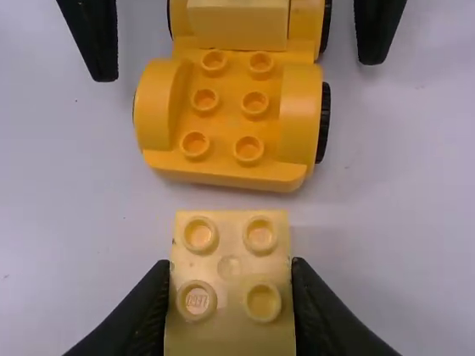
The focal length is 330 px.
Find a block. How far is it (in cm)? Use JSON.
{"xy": [231, 292], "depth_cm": 8.2}
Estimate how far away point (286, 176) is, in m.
0.095
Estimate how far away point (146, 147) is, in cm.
10.4
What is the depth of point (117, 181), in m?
0.123
